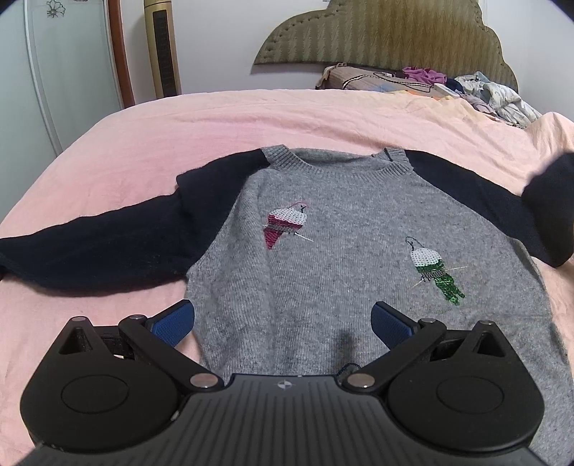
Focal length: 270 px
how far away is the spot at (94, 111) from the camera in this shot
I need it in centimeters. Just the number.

91.0

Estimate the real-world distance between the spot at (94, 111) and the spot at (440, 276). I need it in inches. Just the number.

55.3

